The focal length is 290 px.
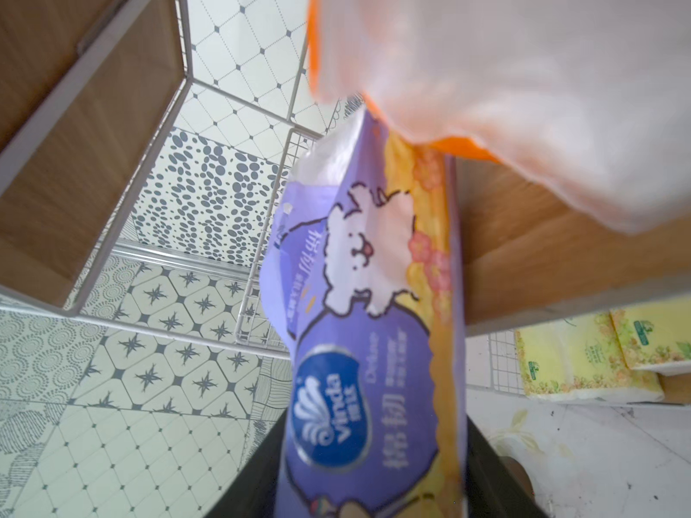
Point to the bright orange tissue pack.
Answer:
(541, 90)

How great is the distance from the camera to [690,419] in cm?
19.4

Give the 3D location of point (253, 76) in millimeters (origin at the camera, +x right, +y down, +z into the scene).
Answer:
(-129, -241, 419)

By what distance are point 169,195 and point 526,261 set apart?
708 mm

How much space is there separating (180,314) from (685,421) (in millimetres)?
865

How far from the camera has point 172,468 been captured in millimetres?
617

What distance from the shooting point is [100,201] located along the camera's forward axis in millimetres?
185

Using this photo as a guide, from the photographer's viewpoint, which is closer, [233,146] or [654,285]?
[654,285]

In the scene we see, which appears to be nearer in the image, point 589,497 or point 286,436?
point 286,436

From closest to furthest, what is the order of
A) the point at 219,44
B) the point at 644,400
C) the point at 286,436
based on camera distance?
the point at 286,436 < the point at 644,400 < the point at 219,44

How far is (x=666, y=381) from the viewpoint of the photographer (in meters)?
0.200

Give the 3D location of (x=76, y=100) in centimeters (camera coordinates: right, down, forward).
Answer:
(-12.2, -6.7, 14.1)

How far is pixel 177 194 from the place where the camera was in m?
0.628

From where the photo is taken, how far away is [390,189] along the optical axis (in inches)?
2.80

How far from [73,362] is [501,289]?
845 millimetres

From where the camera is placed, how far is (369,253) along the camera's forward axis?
0.221 feet

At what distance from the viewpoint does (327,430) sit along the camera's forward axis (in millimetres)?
60

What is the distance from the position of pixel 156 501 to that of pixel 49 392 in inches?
11.23
